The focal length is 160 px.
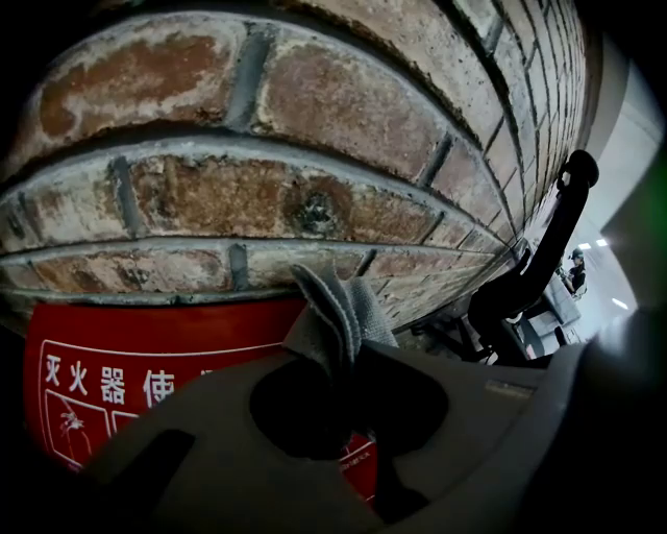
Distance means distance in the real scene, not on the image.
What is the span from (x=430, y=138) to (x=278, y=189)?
102 millimetres

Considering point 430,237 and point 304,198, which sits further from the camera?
point 430,237

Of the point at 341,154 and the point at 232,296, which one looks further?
the point at 232,296

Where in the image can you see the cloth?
[340,310]

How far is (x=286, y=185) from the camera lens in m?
0.076

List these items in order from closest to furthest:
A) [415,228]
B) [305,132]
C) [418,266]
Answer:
[305,132]
[415,228]
[418,266]

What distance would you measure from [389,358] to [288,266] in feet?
0.320

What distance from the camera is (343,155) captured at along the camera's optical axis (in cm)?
7.5

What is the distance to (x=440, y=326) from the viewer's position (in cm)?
93.5

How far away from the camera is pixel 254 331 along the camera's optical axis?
9.4cm

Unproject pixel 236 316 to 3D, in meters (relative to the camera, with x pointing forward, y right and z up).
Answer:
(0.094, -0.070, -0.035)

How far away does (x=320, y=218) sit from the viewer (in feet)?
0.333

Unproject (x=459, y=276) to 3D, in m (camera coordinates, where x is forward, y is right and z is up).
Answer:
(0.440, 0.394, -0.039)

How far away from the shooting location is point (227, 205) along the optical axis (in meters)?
0.072

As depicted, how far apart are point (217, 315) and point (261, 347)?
0.123 ft

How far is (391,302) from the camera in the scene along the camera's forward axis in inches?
12.68

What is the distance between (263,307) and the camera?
0.108 m

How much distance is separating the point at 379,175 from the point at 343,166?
27mm
